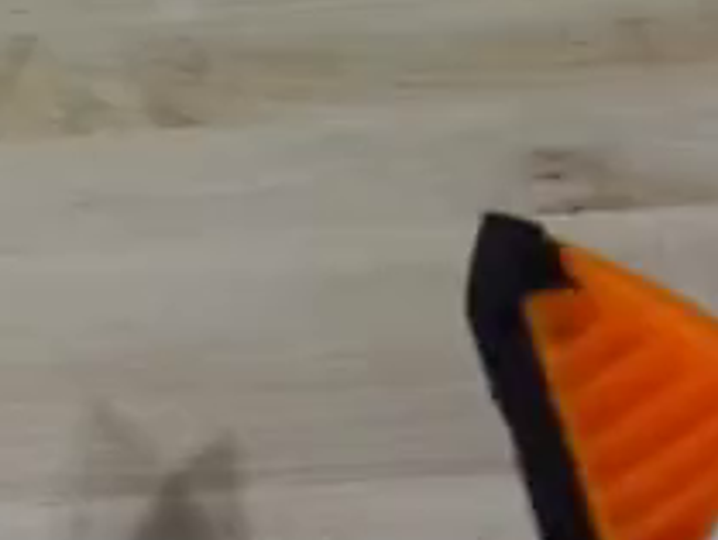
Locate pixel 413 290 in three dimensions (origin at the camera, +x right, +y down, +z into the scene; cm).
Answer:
(1.8, 0.7, 45.7)

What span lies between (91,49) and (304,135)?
9.1 centimetres

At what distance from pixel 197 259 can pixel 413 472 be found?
4.19 inches

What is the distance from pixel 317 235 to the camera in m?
0.46

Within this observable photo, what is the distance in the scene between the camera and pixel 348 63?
0.48 metres

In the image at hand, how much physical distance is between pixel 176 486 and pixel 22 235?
0.358 ft

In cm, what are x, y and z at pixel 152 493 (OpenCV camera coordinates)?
(-7.1, 7.6, 42.7)

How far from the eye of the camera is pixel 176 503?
427 mm

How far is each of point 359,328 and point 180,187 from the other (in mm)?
84

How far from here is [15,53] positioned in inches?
18.78

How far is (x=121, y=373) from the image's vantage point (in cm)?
43.9

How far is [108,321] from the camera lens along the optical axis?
1.460 ft

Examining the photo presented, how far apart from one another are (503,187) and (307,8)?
0.10 metres

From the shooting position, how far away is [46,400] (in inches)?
17.10

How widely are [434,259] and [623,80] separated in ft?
0.34

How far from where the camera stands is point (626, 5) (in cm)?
50.0

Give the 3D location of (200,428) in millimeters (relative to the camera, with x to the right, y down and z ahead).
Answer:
(-55, 55, 436)

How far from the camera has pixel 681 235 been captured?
0.47m
